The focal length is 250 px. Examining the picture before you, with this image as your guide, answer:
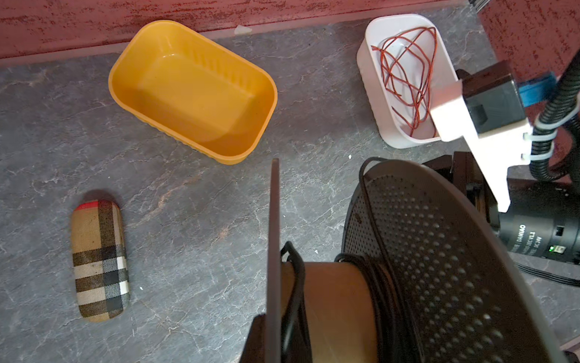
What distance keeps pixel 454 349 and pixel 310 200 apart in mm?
374

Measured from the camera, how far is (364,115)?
0.523 meters

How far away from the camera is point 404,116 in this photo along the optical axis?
538 mm

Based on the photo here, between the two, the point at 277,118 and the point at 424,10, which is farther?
the point at 424,10

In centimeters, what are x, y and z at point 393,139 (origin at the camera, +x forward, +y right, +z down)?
(48.6, 19.1, -7.4)

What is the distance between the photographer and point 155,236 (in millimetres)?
386

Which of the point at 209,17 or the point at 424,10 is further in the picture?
the point at 424,10

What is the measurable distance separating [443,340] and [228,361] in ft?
1.242

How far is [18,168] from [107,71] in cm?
20.2

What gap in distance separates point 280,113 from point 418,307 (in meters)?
0.421

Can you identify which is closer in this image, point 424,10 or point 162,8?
point 162,8

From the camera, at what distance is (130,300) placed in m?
0.359

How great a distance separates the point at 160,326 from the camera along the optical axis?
0.361m

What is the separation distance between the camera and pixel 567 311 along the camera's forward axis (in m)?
0.524

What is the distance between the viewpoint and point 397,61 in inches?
22.05

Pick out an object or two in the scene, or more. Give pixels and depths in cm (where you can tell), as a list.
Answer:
- thin black cable (388, 311)
- tan core (335, 311): 11.2 cm
- orange tub (189, 87): 44.9 cm
- white tub (377, 92): 48.3 cm
- plaid case (101, 261): 33.1 cm

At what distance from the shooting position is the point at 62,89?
402 millimetres

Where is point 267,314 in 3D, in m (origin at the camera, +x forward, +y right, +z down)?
(0.070, -0.007, 0.035)
